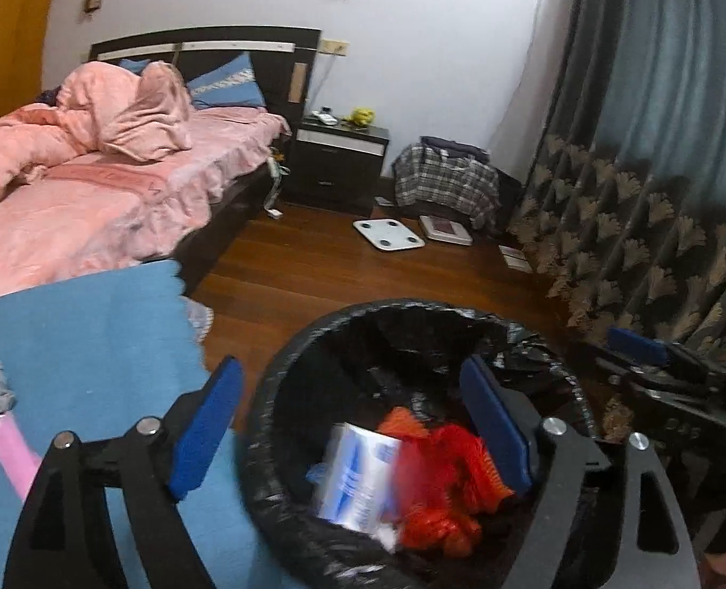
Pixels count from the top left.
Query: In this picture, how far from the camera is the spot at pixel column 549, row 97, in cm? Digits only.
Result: 162.1
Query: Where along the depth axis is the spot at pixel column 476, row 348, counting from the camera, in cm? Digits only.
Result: 37.6
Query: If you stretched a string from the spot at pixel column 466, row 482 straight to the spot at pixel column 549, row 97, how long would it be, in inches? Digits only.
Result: 90.1
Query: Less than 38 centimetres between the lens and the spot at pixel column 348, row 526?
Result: Yes
